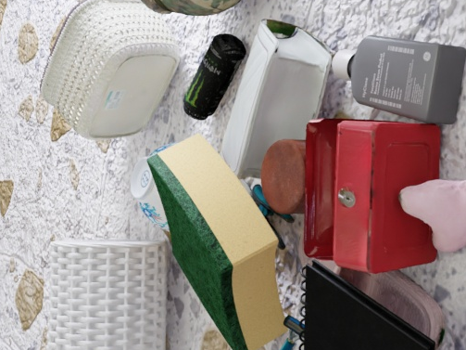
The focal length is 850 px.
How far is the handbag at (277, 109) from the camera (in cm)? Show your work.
Endpoints: (289, 23), (243, 178)
Physical span ≈ 20.8 cm
Span in the image = sqrt((289 - 243)^2 + (178 - 23)^2) = 162 px
Depth = focal length * physical span / span in the image = 850 * 20.8 / 162 = 109.1 cm
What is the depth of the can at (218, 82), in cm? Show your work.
Endpoints: (235, 36), (191, 117)
Physical span ≈ 13.6 cm
Span in the image = sqrt((235 - 191)^2 + (117 - 36)^2) = 92 px
Depth = focal length * physical span / span in the image = 850 * 13.6 / 92 = 125.7 cm
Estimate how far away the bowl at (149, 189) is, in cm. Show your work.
Endpoints: (169, 143), (165, 232)
Physical span ≈ 13.7 cm
Span in the image = sqrt((169 - 165)^2 + (232 - 143)^2) = 89 px
Depth = focal length * physical span / span in the image = 850 * 13.7 / 89 = 130.8 cm
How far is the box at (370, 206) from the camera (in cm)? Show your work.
Endpoints: (372, 120), (372, 273)
Physical span ≈ 16.3 cm
Span in the image = 273 - 120 = 153 px
Depth = focal length * physical span / span in the image = 850 * 16.3 / 153 = 90.6 cm
